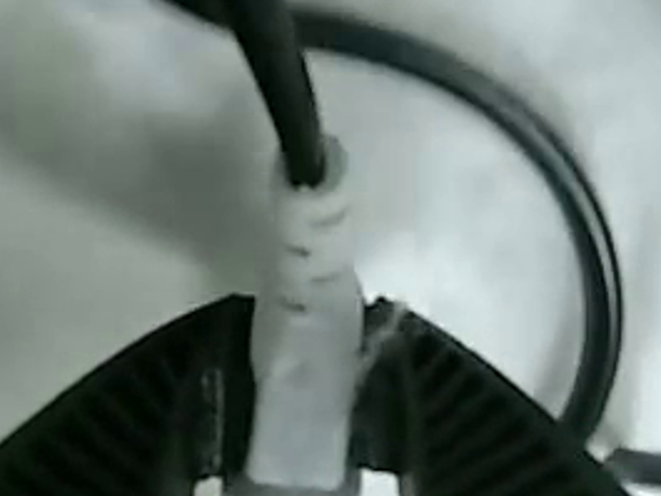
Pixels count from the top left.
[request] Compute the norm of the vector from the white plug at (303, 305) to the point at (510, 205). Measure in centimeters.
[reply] About 2.5 cm
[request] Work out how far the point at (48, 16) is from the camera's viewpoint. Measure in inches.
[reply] About 4.2 in
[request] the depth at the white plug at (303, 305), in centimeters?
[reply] About 11.6 cm
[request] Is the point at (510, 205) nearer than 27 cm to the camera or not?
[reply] Yep
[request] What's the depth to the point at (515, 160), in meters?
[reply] About 0.117 m
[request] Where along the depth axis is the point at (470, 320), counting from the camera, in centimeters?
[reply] About 13.3 cm
